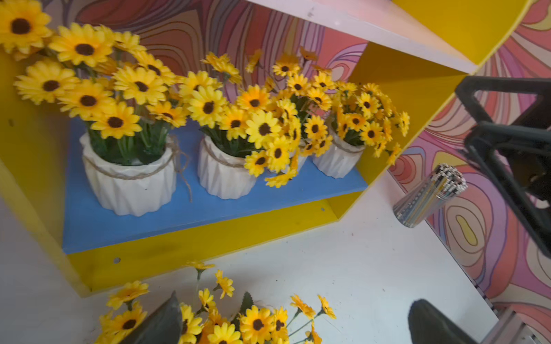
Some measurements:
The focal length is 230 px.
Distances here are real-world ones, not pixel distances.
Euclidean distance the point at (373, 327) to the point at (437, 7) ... 21.4 inches
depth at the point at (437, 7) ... 13.8 inches
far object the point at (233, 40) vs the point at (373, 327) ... the point at (233, 40)
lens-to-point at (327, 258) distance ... 19.9 inches
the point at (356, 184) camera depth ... 18.7 inches
